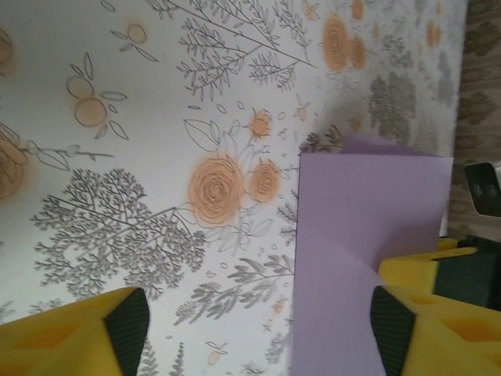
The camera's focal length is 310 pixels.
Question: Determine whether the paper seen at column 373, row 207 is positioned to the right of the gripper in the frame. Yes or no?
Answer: Yes

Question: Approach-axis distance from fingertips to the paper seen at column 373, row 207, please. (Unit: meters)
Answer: I'd say 0.124 meters.

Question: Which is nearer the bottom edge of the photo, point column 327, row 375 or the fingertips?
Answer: Point column 327, row 375 is closer to the bottom edge than the fingertips.

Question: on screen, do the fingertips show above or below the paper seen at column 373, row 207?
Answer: The fingertips appear below the paper seen at column 373, row 207 in the image.

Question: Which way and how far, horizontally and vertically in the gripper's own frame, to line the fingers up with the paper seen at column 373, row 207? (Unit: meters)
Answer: Shift 0.085 meters right and 0.037 meters down.

